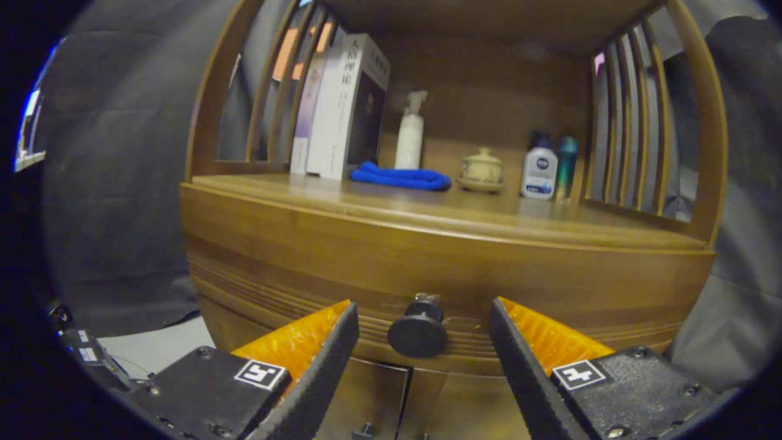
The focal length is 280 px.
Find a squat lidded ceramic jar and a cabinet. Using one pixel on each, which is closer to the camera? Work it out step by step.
Squat lidded ceramic jar: pixel (481, 166), depth ≈ 44.6 cm
Cabinet: pixel (240, 312), depth ≈ 20.9 cm
Depths: 20.9 < 44.6
Closer: cabinet
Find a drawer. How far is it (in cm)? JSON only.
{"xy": [352, 260], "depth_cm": 18.9}
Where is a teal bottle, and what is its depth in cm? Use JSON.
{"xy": [566, 164], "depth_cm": 48.7}
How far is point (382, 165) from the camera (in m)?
0.54
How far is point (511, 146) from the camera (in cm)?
51.1
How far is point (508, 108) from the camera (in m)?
0.50
